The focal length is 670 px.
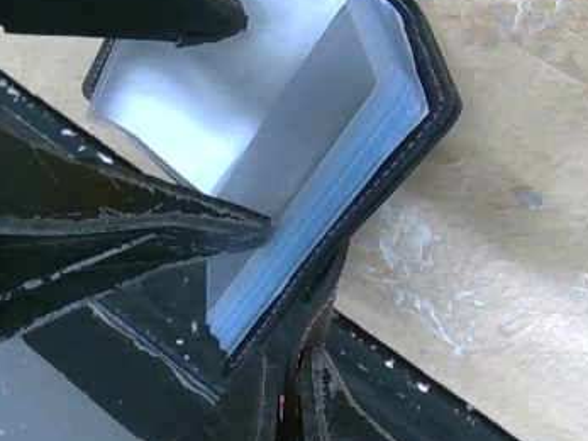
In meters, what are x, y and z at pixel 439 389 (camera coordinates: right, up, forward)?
(0.051, -0.059, 0.228)

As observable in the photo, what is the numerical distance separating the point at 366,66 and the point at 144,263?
0.075 m

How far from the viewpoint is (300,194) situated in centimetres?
17.0

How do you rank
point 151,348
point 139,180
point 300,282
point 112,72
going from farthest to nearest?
1. point 151,348
2. point 112,72
3. point 300,282
4. point 139,180

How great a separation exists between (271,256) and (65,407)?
0.638ft

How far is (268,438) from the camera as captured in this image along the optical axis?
9.0 centimetres

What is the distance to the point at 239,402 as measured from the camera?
0.105 meters

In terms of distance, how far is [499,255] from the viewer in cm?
20.8

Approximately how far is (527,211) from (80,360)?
206mm

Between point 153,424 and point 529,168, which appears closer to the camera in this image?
point 529,168

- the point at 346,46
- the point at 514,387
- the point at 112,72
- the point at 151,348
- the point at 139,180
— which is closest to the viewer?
the point at 139,180

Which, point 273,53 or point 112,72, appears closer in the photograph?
point 273,53

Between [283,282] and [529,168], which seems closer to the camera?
[283,282]

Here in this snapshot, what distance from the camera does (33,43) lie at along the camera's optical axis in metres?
0.276

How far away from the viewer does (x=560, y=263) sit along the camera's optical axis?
0.657 ft

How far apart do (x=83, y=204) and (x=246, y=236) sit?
0.177 ft

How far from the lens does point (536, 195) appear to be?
0.199m

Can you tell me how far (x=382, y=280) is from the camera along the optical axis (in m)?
0.229

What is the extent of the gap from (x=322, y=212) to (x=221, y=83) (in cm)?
8.4

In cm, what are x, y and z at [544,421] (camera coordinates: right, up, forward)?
(8.3, -6.6, 21.3)

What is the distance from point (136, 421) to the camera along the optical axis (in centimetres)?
29.3

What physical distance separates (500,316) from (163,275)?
133 mm

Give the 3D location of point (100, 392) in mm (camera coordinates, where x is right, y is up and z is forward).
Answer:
(-89, -79, 300)
